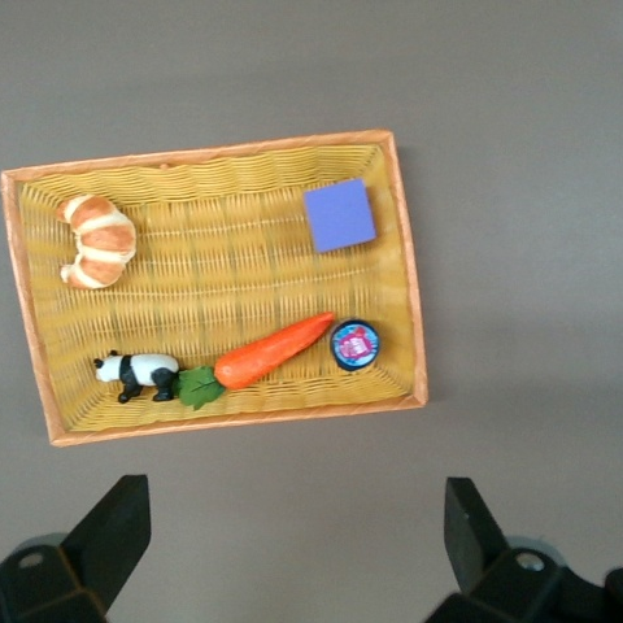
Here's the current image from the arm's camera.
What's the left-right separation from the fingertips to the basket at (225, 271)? left 10.6 cm
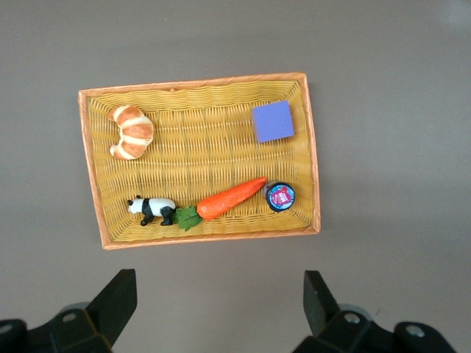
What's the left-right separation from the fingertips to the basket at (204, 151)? left 5.4 cm
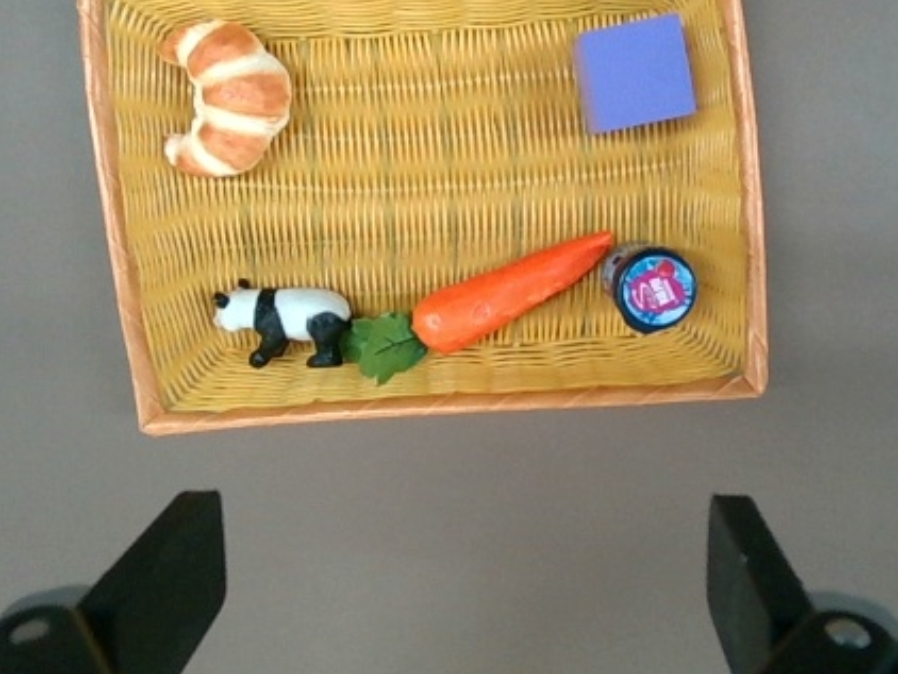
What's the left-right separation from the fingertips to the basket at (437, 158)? left 4.5 cm
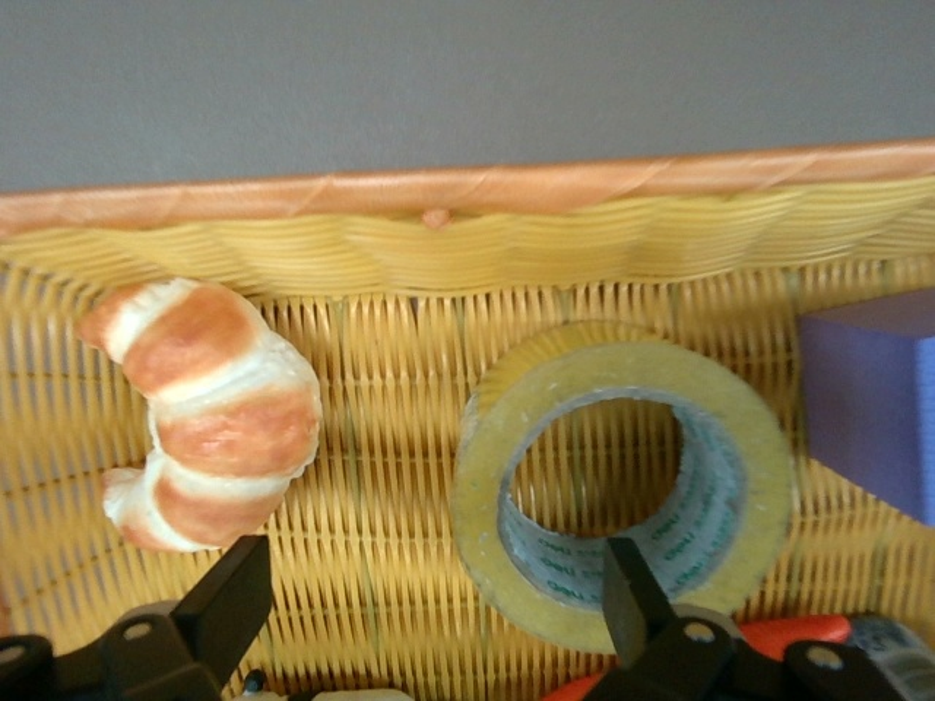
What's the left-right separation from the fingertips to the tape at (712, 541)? right 9.5 cm
